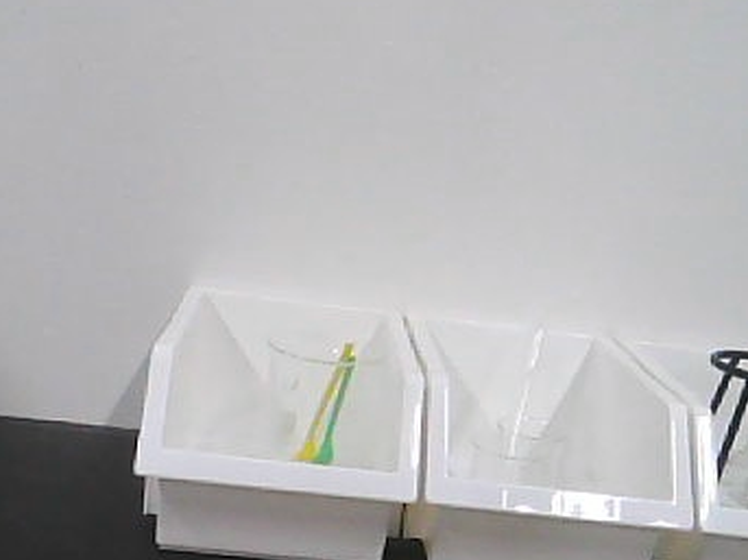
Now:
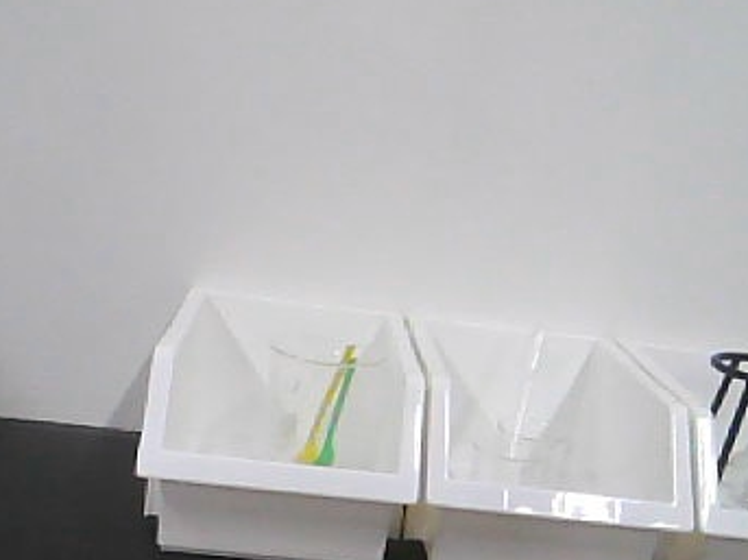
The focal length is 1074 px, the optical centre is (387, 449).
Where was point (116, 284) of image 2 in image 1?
[114, 282]
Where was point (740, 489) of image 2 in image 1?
[739, 487]
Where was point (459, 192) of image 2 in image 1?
[457, 190]
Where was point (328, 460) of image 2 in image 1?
[327, 459]
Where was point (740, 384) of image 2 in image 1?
[739, 382]
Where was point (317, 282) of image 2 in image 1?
[315, 280]
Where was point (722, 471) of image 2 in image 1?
[722, 470]
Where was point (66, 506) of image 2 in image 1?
[64, 505]
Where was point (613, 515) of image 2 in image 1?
[613, 513]
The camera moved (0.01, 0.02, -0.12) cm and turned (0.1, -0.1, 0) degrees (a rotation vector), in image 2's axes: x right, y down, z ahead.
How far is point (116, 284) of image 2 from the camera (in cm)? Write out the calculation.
Same point in image 1: (114, 282)
Lens distortion: small
With the camera's turn undone = (114, 282) rotated by (-0.1, 0.1, 0) degrees = (116, 284)
Disparity in x = 116 - 116 = 0 px, too small to triangulate
Estimated depth ≈ 77.7 cm
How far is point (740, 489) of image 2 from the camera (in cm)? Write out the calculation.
Same point in image 1: (739, 487)
Lens distortion: small
With the camera's turn undone = (739, 487) rotated by (-0.1, 0.1, 0) degrees = (741, 489)
Disparity in x = 741 - 740 = 1 px, too small to triangulate
Estimated depth ≈ 70.7 cm
